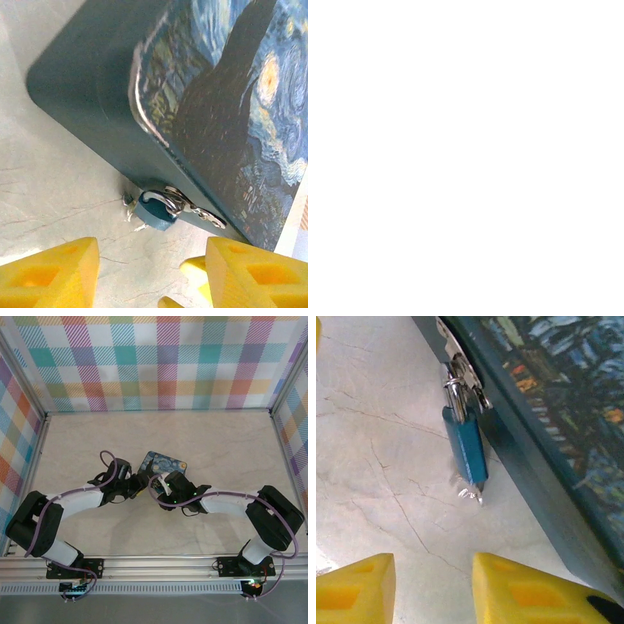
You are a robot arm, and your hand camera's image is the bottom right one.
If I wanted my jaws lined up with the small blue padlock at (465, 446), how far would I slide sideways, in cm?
right 1.2 cm
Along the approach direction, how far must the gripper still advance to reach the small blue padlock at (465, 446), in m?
0.027 m
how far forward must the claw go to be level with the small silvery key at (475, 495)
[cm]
4.1 cm
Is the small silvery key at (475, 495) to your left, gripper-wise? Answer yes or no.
no
